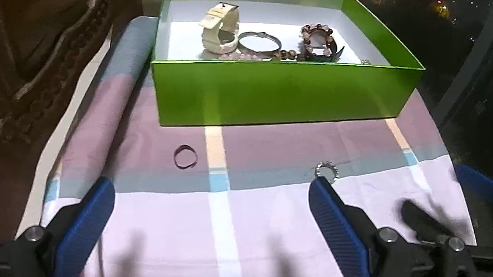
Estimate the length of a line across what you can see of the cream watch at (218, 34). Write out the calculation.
Physical size ≈ 6.1 cm
Opposite edges: (217, 53), (220, 2)
Apparent size = sqrt((220 - 217)^2 + (53 - 2)^2) = 51 px
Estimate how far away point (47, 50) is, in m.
0.155
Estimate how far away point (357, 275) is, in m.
0.062
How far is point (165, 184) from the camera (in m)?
0.203
